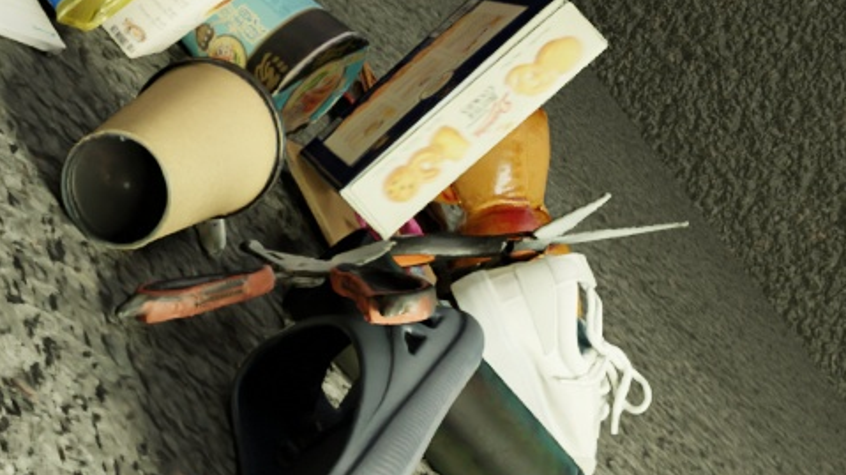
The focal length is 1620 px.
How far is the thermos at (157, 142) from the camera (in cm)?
86.0
